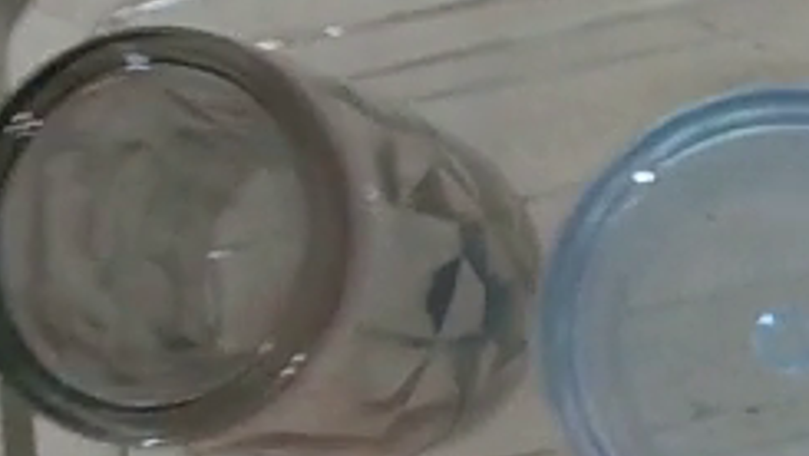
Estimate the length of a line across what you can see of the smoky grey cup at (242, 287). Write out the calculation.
Real size ≈ 5.7 cm
Edges: (225, 453), (267, 52)
Apparent size = sqrt((267 - 225)^2 + (453 - 52)^2) = 403 px
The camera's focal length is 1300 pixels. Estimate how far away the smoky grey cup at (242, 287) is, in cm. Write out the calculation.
Distance from the camera = focal length * real size / apparent size = 1300 * 5.7 / 403 = 18.4 cm
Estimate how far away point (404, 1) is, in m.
0.356
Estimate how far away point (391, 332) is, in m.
0.201
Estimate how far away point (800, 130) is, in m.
0.166
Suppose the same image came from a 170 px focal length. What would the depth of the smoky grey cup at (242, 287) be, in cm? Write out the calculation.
Distance from the camera = focal length * real size / apparent size = 170 * 5.7 / 403 = 2.4 cm
